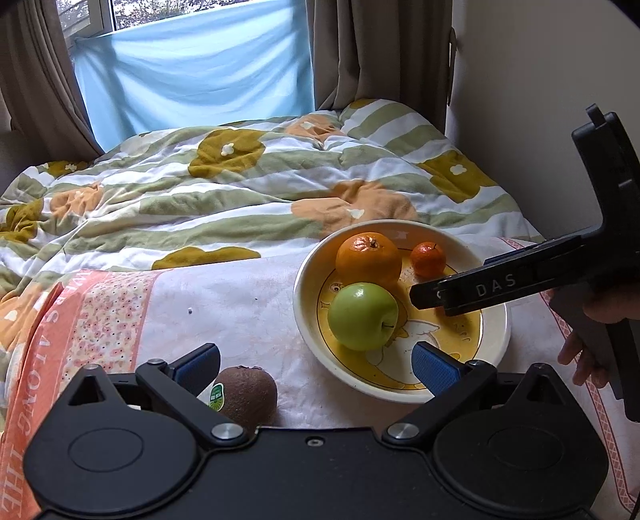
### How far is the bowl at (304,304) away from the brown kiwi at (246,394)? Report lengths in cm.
9.3 cm

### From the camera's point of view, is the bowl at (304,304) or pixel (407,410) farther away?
the bowl at (304,304)

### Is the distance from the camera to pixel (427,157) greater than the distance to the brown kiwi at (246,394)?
yep

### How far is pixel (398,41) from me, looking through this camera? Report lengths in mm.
859 mm

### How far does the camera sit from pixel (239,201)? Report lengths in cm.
70.3 cm

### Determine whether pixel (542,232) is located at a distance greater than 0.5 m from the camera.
yep

